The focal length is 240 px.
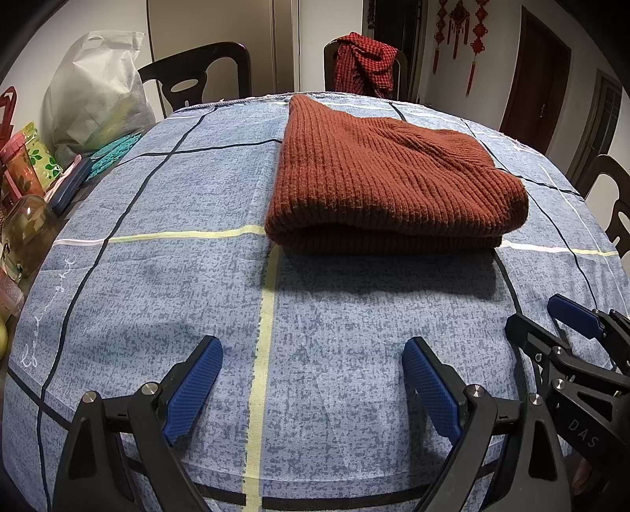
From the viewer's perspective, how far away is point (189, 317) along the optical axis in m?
0.12

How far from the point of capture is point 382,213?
0.12 metres

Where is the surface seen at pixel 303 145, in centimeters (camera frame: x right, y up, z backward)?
(-0.4, 7.8, -13.9)

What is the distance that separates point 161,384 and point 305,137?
0.521 ft

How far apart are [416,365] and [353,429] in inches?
1.58

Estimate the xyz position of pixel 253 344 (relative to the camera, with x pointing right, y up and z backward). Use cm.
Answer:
(-2.8, -3.7, -11.3)

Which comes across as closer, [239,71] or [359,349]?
[359,349]

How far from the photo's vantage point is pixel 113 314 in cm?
11.6

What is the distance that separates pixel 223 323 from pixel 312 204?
7.6 centimetres

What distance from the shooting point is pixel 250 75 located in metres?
0.50

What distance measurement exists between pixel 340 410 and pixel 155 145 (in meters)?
0.38

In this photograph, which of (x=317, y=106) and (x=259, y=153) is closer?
(x=317, y=106)

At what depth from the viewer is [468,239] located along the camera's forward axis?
0.14 meters

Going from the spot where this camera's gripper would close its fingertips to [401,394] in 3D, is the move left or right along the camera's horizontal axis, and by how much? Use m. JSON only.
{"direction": "right", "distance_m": 0.043}

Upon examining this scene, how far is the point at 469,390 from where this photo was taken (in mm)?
63

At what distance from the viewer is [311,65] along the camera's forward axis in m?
1.00

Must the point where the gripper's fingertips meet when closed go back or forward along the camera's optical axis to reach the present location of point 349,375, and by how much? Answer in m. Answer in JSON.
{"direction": "back", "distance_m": 0.026}

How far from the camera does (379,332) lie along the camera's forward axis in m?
0.12

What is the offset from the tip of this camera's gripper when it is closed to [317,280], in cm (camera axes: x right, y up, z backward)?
(0.4, 2.9, -0.6)

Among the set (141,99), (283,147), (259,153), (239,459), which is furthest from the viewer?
(141,99)

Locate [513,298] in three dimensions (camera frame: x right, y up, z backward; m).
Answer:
(0.146, -0.021, -0.127)

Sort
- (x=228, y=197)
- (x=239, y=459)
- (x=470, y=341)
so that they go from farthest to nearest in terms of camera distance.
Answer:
(x=228, y=197), (x=470, y=341), (x=239, y=459)

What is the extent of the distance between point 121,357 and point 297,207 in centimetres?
13.3

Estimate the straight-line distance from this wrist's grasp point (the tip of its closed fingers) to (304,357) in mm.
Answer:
22

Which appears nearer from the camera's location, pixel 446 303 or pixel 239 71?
pixel 446 303

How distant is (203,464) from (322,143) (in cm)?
19.0

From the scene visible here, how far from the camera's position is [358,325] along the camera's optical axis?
0.12 m
